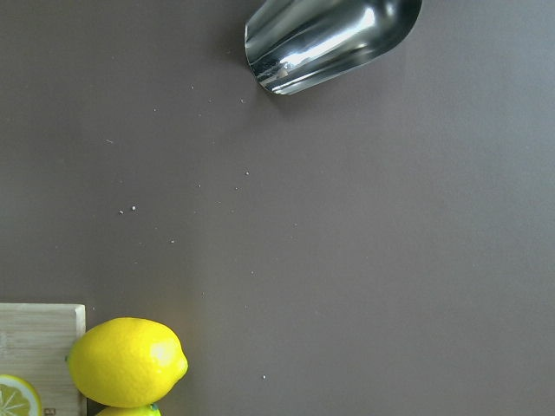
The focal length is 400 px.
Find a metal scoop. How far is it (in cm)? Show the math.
Location: (301, 42)
Edge pixels: (245, 47), (394, 47)
Span in the image = 394 − 245 = 149 px
Real span ≈ 12.0 cm
Depth = focal length × real span ÷ span in the image = 400 × 12.0 ÷ 149 = 32.2 cm
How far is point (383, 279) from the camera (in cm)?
36.2
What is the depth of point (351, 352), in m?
0.36
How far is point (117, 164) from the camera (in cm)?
34.8
